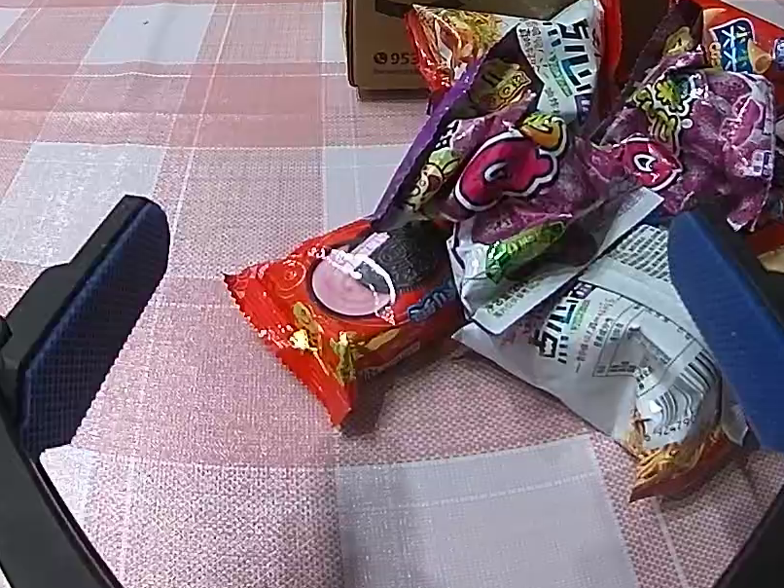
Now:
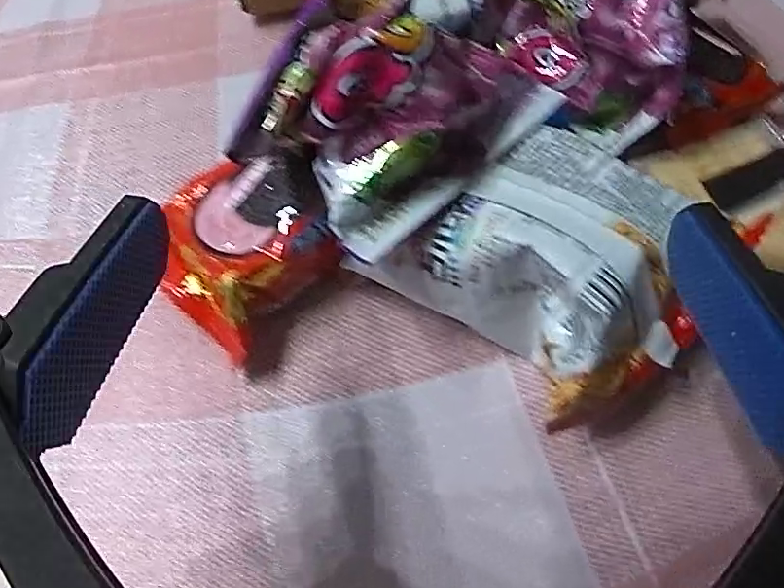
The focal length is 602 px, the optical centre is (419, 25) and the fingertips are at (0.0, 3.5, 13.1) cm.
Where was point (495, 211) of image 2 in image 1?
[606, 297]
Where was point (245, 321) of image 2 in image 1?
[353, 380]
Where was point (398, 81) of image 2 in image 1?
[540, 173]
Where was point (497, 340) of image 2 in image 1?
[584, 415]
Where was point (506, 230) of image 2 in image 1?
[618, 314]
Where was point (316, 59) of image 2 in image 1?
[462, 145]
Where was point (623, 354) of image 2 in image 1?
[707, 430]
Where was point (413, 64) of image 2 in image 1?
[553, 159]
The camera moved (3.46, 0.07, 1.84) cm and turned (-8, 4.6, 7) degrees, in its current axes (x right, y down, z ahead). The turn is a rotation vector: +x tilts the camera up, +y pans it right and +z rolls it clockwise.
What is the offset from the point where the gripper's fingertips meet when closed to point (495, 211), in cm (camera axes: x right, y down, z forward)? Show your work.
Same point in image 1: (606, 297)
Lens distortion: too large to triangulate
Depth by eye ≈ 18.4 cm
Right of the camera ≈ 2.4 cm
Down from the camera ≈ 5.9 cm
Offset = (right, down, depth) - fingertips = (2.4, 5.9, 18.4) - (0.0, 3.5, 13.1) = (2.4, 2.4, 5.3) cm
Is that point where the fingertips would close? no
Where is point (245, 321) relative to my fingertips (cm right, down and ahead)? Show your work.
Same point in image 1: (353, 380)
Lens distortion: too large to triangulate
Depth by eye ≈ 18.3 cm
Right of the camera ≈ -6.0 cm
Down from the camera ≈ 10.2 cm
Offset = (right, down, depth) - fingertips = (-6.0, 10.2, 18.3) - (0.0, 3.5, 13.1) = (-6.0, 6.7, 5.2) cm
Is that point where the fingertips would close? no
